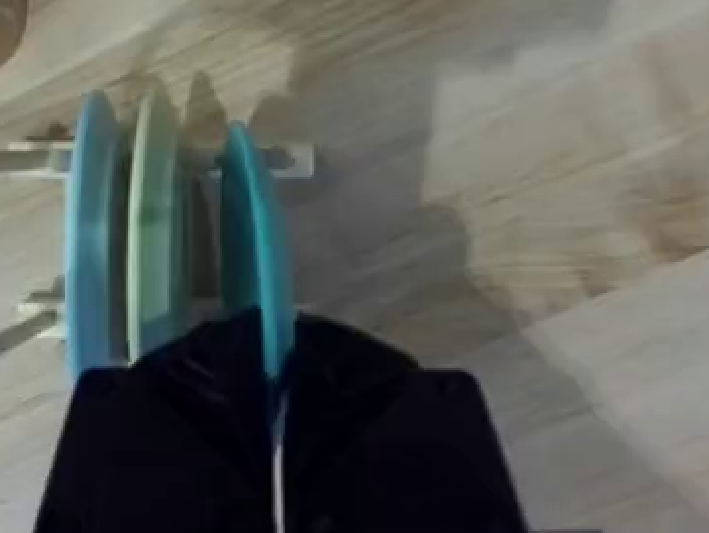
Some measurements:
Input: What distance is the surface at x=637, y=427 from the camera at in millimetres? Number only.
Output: 334
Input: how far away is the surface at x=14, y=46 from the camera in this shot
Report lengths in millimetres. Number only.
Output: 289
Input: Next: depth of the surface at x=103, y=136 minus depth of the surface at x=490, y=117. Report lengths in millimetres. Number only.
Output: -98
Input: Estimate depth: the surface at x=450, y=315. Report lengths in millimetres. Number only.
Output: 321
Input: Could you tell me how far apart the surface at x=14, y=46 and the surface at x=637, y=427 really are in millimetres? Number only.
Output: 316
